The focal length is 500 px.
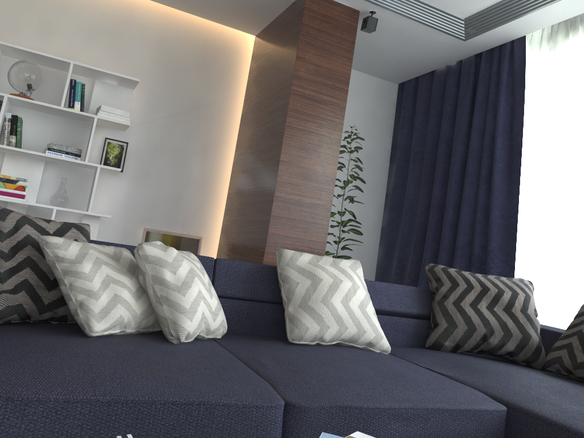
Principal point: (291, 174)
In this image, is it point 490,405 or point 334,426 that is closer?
point 334,426

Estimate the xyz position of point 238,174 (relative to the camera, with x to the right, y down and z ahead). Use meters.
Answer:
(-0.44, 0.01, 4.18)

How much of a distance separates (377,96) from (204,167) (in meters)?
1.91

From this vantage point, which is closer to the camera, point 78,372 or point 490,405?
point 78,372

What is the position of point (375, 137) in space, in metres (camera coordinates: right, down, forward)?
(0.84, -0.37, 5.06)

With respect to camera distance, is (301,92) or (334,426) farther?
(301,92)

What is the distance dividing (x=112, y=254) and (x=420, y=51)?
335 cm

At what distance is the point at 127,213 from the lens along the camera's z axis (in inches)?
162

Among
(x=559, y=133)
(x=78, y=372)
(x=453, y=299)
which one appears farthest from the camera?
(x=559, y=133)

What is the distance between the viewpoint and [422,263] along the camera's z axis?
14.1 ft

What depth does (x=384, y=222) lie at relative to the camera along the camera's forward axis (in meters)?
4.97

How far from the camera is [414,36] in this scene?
411 centimetres

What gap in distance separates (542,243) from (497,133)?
914 mm

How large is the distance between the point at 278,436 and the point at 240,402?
0.49 feet

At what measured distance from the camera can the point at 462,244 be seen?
396 cm

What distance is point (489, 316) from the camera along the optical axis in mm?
2510

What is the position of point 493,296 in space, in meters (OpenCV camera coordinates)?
(1.03, 0.63, 2.58)

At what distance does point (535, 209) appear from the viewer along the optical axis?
3571mm

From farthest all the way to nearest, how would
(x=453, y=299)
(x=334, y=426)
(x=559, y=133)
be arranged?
(x=559, y=133) → (x=453, y=299) → (x=334, y=426)

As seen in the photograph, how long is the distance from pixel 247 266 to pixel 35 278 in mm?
891

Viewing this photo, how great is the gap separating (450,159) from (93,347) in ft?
11.7

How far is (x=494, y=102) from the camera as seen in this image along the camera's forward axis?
158 inches

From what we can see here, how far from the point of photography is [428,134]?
15.1 feet
